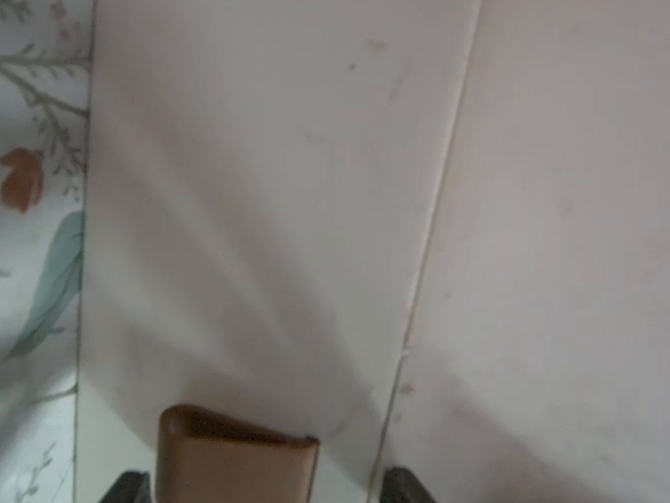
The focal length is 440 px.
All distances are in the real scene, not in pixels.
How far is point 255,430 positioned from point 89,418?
42 mm

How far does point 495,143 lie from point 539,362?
0.041 m

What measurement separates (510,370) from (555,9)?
0.205 feet

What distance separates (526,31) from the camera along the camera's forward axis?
0.079 meters

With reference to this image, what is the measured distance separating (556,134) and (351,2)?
0.043 metres

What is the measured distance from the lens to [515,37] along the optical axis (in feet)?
0.261

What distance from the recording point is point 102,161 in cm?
8.9

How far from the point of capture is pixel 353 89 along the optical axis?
0.083 meters

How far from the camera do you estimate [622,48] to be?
0.079 metres

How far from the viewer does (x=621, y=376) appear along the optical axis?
0.093 metres

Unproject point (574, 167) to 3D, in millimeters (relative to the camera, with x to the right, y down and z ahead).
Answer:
(42, -14, 84)

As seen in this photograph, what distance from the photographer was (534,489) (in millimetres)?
98

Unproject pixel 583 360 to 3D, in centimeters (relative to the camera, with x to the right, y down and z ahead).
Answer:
(4.7, 2.0, 9.2)

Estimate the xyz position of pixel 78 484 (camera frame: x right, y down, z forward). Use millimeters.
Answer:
(-66, 56, 106)

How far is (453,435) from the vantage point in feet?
0.317

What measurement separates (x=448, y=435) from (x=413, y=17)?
0.255 feet

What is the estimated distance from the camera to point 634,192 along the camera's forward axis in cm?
8.4
